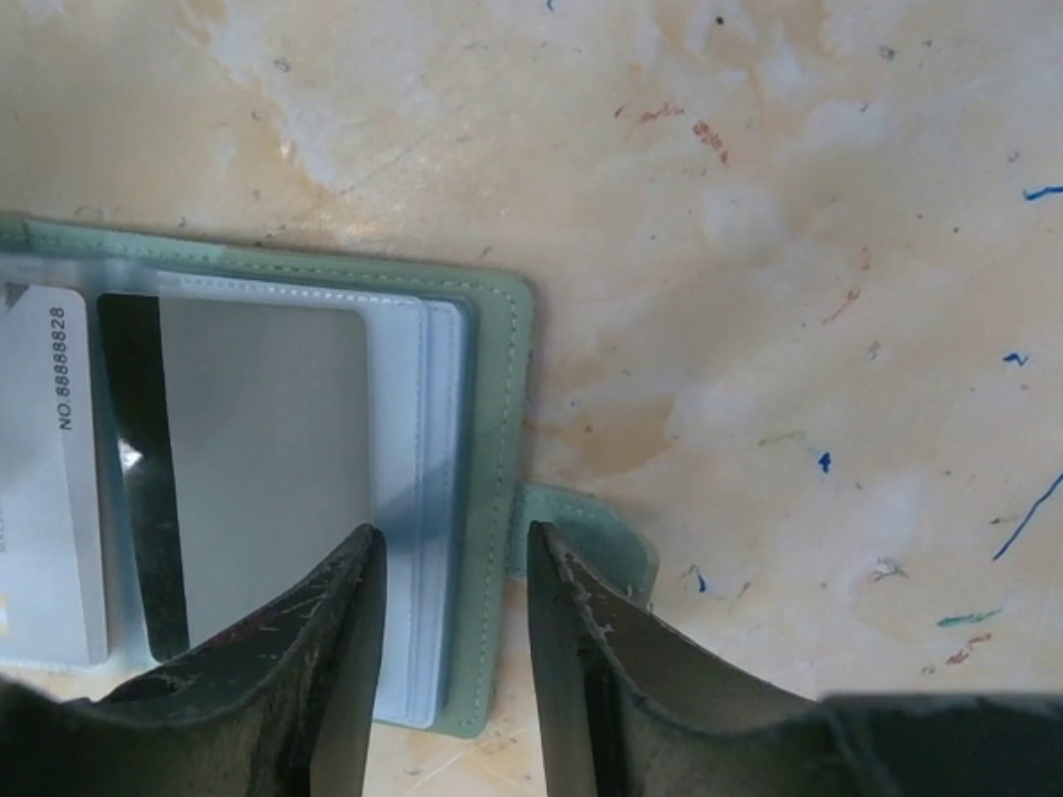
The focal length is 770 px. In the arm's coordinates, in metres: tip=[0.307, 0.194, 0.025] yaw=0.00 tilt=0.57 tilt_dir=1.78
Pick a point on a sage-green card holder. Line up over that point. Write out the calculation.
Sage-green card holder: pixel (499, 505)
Spot straight below the gripper: (457, 532)
Error right in the image ≈ 0.008 m
Error up in the image ≈ 0.004 m
Image right, in the arm's axes = (cos(yaw), sin(yaw)) = (cos(0.00), sin(0.00)) = (1.000, 0.000)
Image up, in the arm's axes = (-sin(yaw), cos(yaw)) = (0.000, 1.000)
Move = error right × image right + error up × image up = 0.008 × (1.000, 0.000) + 0.004 × (0.000, 1.000) = (0.008, 0.004) m
New position = tip + move = (0.307, 0.194) + (0.008, 0.004) = (0.315, 0.198) m
Length of the move = √(0.008² + 0.004²) = 0.009 m
Lined up before moving (within 0.02 m)? 0.009 < 0.02, so yes
